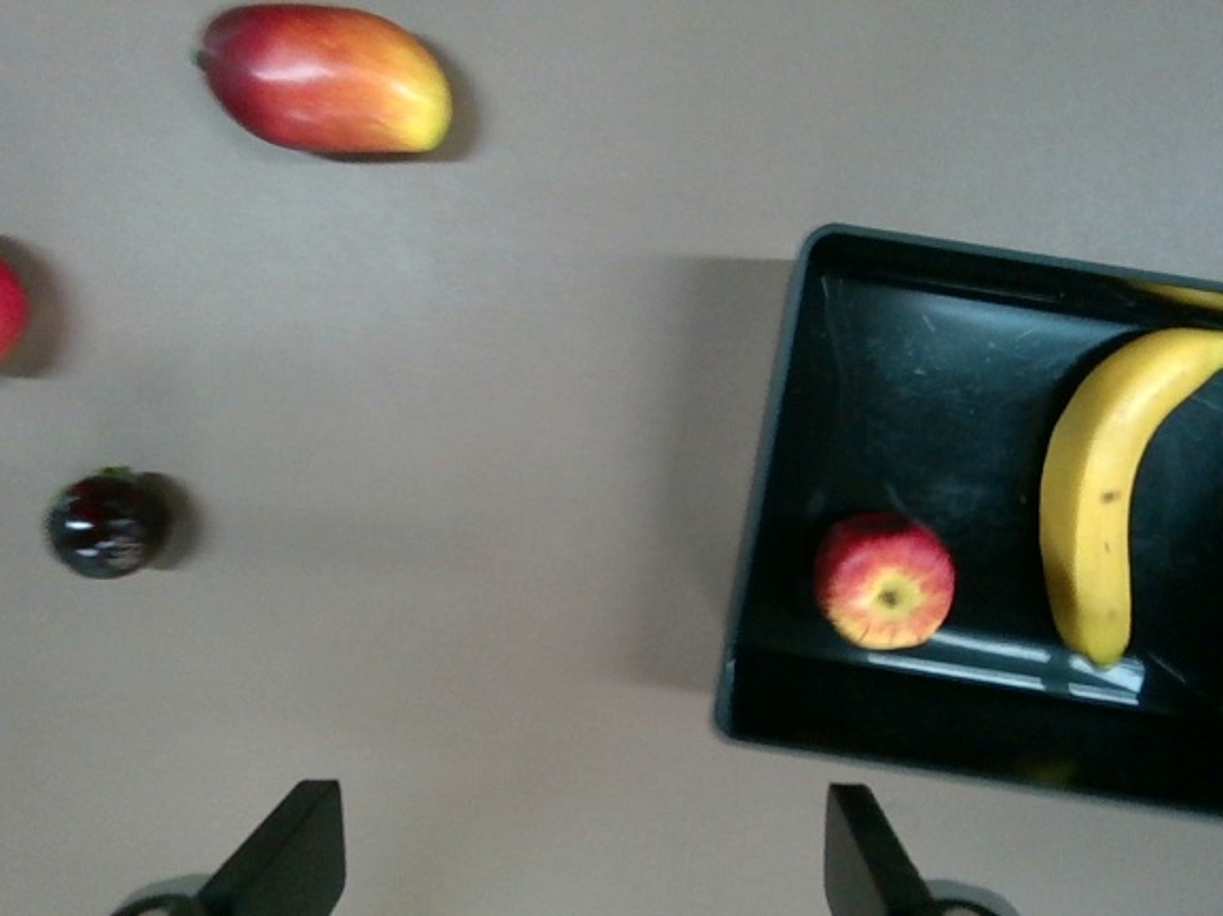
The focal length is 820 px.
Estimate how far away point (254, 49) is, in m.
0.37
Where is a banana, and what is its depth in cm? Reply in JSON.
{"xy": [1103, 477], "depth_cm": 40.9}
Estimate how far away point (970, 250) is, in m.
0.33
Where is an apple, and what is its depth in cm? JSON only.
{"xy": [883, 580], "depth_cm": 40.8}
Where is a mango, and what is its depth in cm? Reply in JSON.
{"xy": [326, 79], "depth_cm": 37.7}
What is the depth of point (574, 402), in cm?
46.3
